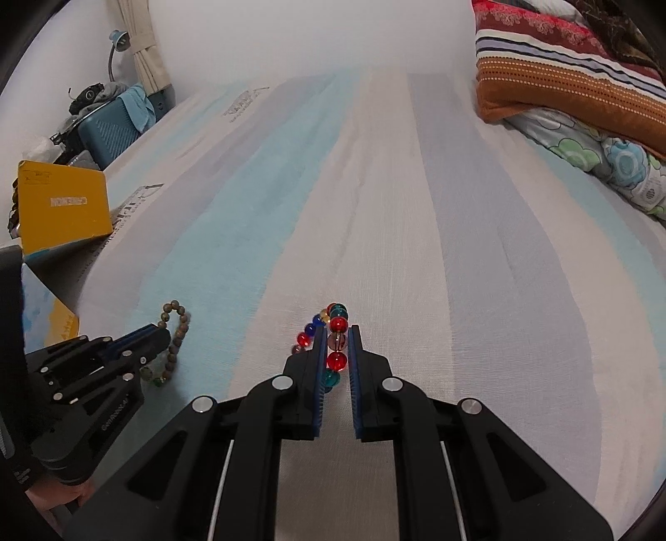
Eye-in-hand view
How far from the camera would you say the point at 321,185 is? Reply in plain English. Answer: In camera coordinates, the point at 321,185 has a depth of 12.4 in.
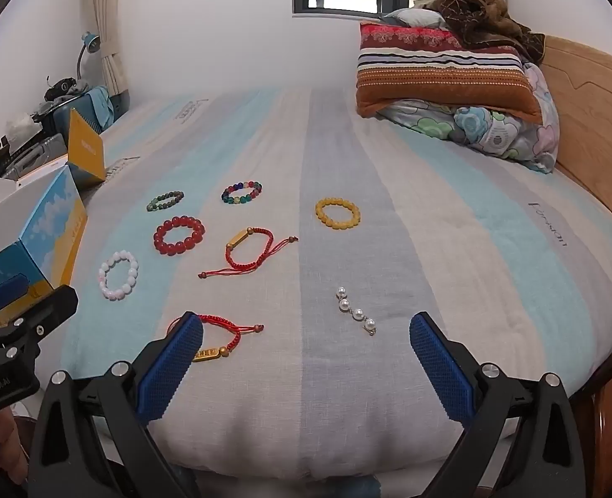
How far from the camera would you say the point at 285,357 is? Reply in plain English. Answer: In camera coordinates, the point at 285,357 has a depth of 8.3 in.
